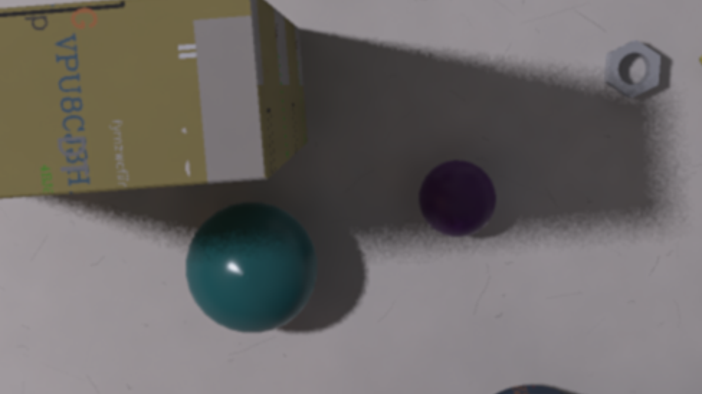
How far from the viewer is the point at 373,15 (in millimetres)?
713

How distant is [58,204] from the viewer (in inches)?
28.47

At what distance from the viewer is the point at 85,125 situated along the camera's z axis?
0.431 meters

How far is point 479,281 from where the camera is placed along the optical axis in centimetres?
72.3

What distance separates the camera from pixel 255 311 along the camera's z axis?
66.4 cm

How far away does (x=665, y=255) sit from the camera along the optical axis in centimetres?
72.1

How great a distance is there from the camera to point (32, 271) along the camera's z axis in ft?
2.382
